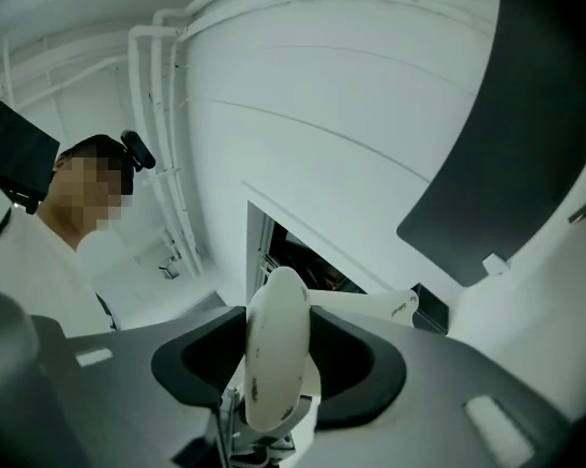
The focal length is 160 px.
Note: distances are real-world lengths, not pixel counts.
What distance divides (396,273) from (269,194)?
747 mm

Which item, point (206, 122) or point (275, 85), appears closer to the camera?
point (275, 85)

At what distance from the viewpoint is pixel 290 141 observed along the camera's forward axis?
644mm

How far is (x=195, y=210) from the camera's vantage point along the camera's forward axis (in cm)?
189.3

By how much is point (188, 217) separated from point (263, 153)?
155.8 centimetres

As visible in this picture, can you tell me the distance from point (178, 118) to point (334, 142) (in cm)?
146.0

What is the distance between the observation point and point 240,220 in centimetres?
123.8

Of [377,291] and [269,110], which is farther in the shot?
[377,291]

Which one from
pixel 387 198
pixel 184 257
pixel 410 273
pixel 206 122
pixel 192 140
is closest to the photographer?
pixel 387 198

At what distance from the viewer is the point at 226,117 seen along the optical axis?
80.0cm

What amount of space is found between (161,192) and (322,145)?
5.317ft

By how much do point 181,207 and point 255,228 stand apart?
1036mm

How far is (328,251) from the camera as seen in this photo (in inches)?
31.13

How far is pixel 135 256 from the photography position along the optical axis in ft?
6.467

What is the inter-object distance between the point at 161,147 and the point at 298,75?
133.0 cm

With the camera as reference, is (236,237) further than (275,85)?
Yes

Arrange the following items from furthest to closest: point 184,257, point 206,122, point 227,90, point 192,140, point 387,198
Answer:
point 184,257 > point 192,140 > point 206,122 > point 227,90 > point 387,198

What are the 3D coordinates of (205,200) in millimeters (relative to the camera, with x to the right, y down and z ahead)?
(-971, -364, 1613)

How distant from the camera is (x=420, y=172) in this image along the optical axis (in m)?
0.415

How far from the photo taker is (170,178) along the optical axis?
1.291m

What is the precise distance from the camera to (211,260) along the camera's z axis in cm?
270.8

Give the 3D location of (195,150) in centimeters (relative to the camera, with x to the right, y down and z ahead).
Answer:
(-91.3, -78.8, 125.2)

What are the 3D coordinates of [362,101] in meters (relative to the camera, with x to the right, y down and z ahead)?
(0.231, -0.416, 0.405)
